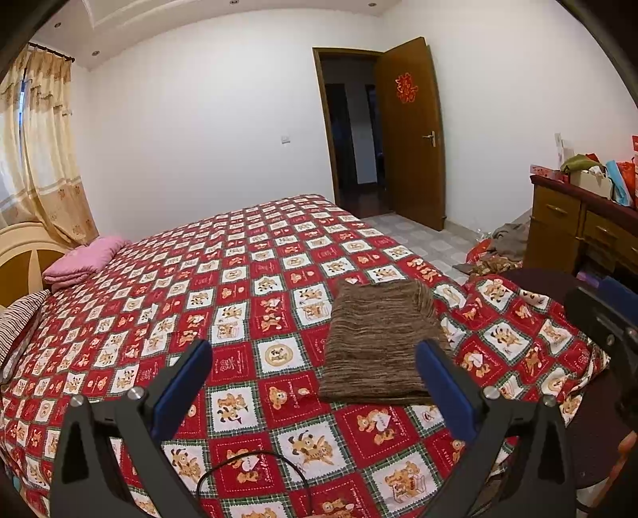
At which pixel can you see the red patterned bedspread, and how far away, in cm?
(239, 287), 65.1 cm

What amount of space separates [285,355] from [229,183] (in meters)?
2.125

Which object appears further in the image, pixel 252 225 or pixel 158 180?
pixel 158 180

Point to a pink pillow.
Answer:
[83,258]

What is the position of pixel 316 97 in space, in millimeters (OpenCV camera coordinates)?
(36, -1798, 2076)

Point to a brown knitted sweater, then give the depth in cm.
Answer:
[378, 343], 36.4 cm

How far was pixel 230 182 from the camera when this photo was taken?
2.144m

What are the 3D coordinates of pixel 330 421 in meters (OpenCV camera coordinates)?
(0.024, 0.209, 0.294)

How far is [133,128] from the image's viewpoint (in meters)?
1.530

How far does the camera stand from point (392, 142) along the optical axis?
2.512m

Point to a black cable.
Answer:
(256, 452)

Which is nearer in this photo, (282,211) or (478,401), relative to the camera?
(478,401)

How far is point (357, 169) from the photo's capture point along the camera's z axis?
13.234ft

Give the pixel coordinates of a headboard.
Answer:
(19,255)

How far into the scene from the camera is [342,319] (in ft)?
1.381

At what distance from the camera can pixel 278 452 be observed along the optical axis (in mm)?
260

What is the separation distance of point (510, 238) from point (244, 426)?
1.641 meters

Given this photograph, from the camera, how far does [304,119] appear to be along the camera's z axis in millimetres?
2147

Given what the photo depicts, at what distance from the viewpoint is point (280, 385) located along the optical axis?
14.12 inches

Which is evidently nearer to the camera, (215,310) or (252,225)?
(215,310)

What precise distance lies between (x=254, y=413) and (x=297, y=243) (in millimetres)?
622

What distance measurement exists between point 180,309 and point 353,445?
547mm
